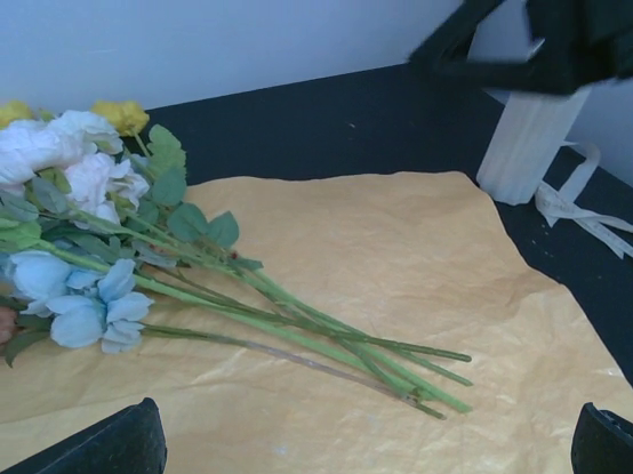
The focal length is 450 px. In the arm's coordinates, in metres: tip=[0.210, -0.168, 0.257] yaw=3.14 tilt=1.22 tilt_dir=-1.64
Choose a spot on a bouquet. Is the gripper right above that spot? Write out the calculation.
Bouquet: pixel (103, 237)
Going straight down, the gripper lands: below the image
Offset right in the image: about -0.204 m
Offset up in the image: about 0.253 m
Image right, in the arm's axes = (cos(yaw), sin(yaw)) = (cos(3.14), sin(3.14)) = (-1.000, 0.002)
Image up, in the arm's axes = (-sin(yaw), cos(yaw)) = (-0.002, -1.000)
Move = offset right * image right + offset up * image up = -0.204 * (-1.000, 0.002) + 0.253 * (-0.002, -1.000) = (0.203, -0.253) m
Target = tip + move = (0.210, -0.168) + (0.203, -0.253) = (0.413, -0.421) m
Distance to move = sqrt(0.203^2 + (-0.253)^2) = 0.324 m
Lined up (within 0.02 m)? 0.324 >= 0.02, so no
